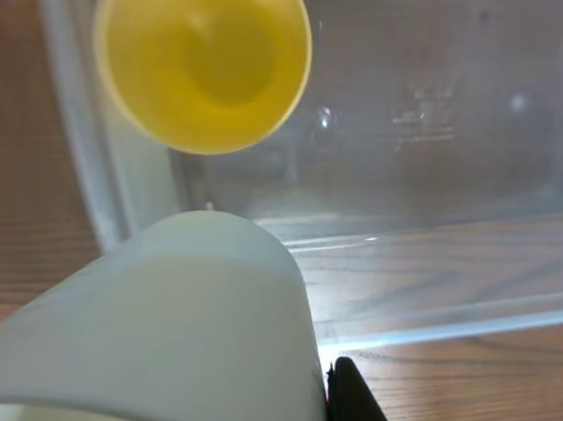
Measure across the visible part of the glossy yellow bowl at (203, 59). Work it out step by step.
Physical size ≈ 7.5 cm
Edges: (103, 77), (306, 77)
Apparent size = 306 − 103 = 203 px
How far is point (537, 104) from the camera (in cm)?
25.3
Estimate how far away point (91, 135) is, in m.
0.237
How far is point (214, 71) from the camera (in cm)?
22.6
